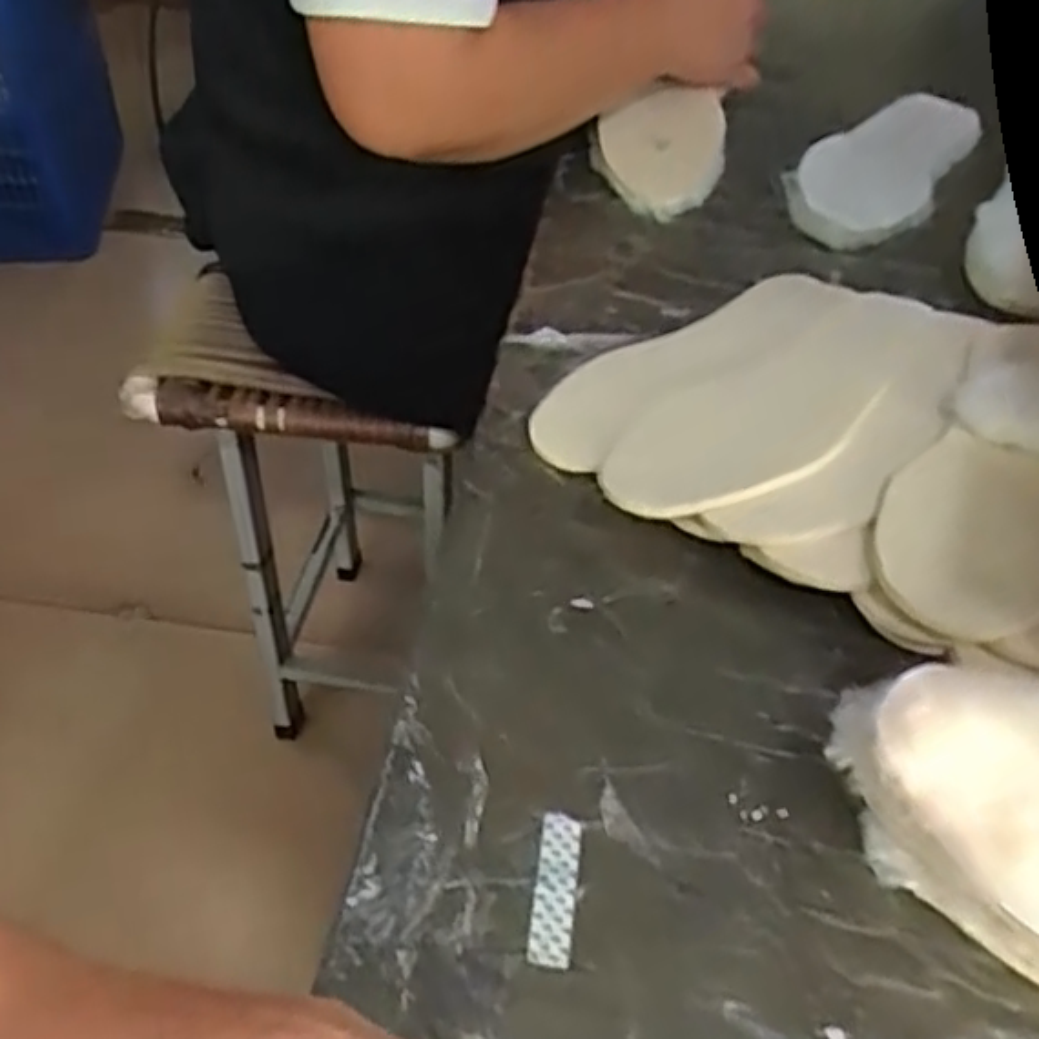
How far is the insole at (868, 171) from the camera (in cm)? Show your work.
Edge pixels: (791, 222), (980, 122)
Real span ≈ 15.8 cm
Span in pixels = √((980 - 791)² + (222 - 122)²) = 214 px
Focal length ≈ 1060 px
Distance = focal length · real span / span in pixels = 1060 · 15.8 / 214 = 78.3 cm
